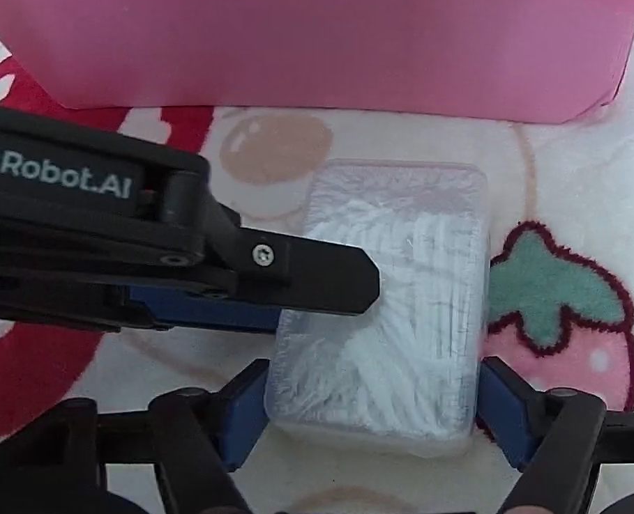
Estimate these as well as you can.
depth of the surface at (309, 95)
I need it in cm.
19.7cm

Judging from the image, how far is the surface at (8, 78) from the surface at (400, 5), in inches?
11.3in

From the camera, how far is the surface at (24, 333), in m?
0.192m

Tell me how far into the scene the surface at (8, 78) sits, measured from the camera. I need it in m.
0.295m

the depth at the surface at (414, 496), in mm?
130mm

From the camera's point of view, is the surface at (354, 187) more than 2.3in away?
Yes

